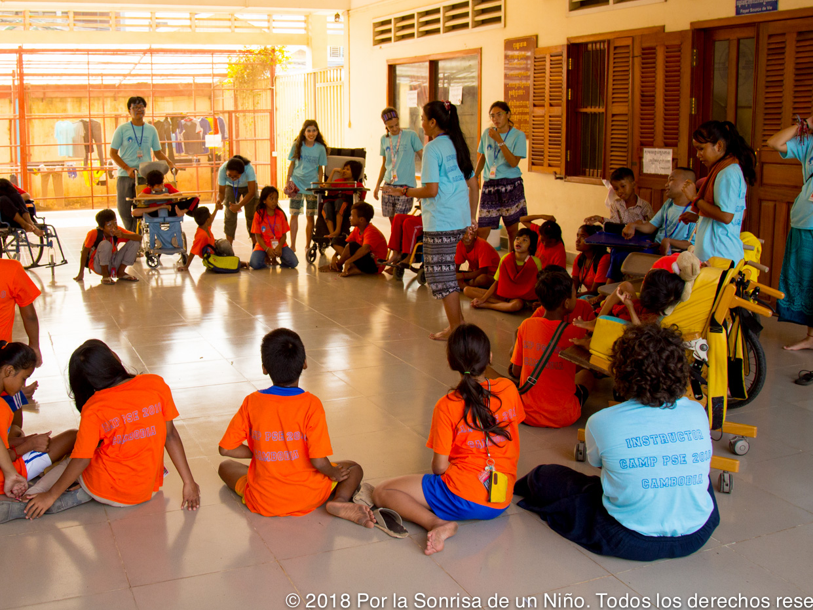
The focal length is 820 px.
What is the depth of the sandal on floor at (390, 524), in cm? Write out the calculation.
Edge pixels: (372, 511), (408, 533)
True size ≈ 15.5 cm
Size in pixels = √((408 − 372)² + (533 − 511)²) = 42 px
Depth = focal length × true size / size in pixels = 820 × 15.5 / 42 = 302.6 cm
